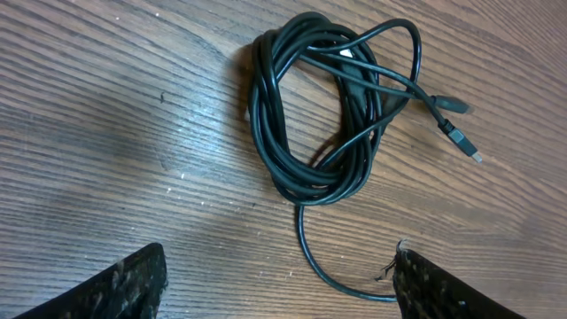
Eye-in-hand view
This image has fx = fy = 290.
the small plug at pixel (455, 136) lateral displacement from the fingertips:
4.9 inches right
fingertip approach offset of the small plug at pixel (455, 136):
4.9 inches
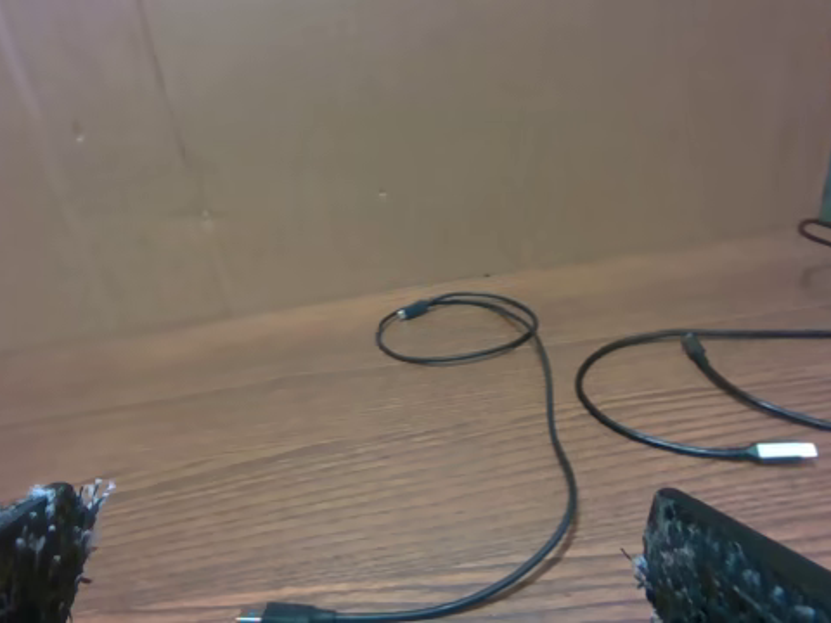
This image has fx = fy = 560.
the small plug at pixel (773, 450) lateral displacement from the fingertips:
9.0 inches right
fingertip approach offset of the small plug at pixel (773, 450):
7.4 inches
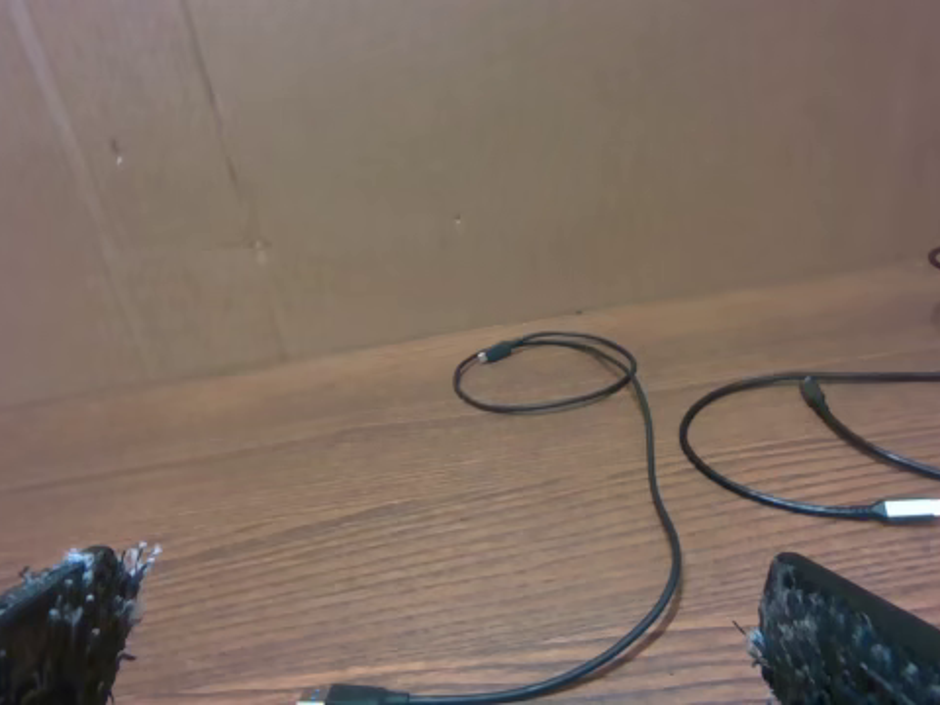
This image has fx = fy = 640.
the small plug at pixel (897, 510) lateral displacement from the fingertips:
8.9 inches right
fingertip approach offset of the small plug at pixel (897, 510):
7.5 inches
